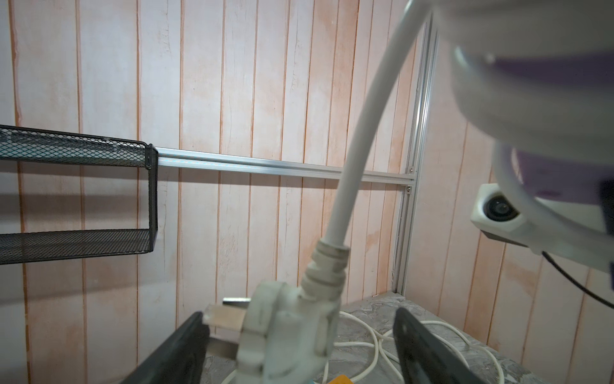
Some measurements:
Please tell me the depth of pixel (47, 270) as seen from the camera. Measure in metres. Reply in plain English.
In camera coordinates, pixel (47, 270) has a depth of 0.340m.
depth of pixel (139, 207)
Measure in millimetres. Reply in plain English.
Measured from the camera, pixel (139, 207) is 393mm away.
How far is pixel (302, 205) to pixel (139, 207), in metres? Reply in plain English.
Straight-line distance, pixel (302, 205) to pixel (139, 207): 0.347m.
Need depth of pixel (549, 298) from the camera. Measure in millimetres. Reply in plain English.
Pixel (549, 298) sits 484mm from the camera.
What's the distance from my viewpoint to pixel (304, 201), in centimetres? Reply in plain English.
The depth of pixel (304, 201) is 57.2cm.
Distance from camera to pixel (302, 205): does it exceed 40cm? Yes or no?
yes
